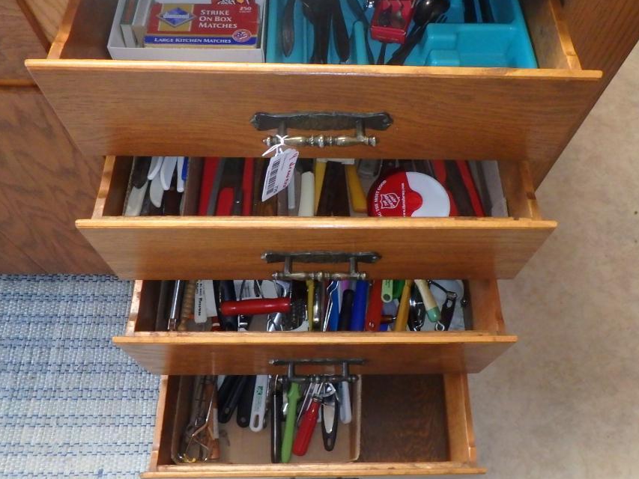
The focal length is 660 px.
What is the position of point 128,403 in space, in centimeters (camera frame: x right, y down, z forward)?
(-32, 28, 113)

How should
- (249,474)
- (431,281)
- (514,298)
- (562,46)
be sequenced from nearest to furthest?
(562,46) < (249,474) < (431,281) < (514,298)

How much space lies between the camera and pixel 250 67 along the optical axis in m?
0.56

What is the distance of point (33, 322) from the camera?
1204mm

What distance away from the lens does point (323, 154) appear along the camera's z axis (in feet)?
2.35

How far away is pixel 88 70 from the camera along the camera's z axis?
0.57 m

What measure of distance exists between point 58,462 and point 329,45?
800 millimetres

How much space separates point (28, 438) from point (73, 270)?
288mm

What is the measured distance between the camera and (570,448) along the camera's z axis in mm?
1107

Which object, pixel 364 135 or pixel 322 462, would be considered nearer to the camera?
pixel 364 135

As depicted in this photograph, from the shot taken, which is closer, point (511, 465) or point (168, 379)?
point (168, 379)

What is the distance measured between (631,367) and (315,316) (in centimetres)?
63

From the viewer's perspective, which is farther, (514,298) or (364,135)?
(514,298)

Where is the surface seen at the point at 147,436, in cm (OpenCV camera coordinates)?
(-28, 33, 111)

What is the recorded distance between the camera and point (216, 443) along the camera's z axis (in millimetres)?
950

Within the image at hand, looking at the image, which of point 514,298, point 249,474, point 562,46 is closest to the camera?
point 562,46

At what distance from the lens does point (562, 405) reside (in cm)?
114

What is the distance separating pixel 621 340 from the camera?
3.92ft

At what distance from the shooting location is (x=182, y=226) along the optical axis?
2.19 feet

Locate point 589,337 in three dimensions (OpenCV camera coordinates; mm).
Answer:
(497, 180, 1197)

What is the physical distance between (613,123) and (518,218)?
0.88 meters

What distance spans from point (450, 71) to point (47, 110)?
488 mm

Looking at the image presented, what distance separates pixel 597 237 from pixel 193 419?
2.78 ft
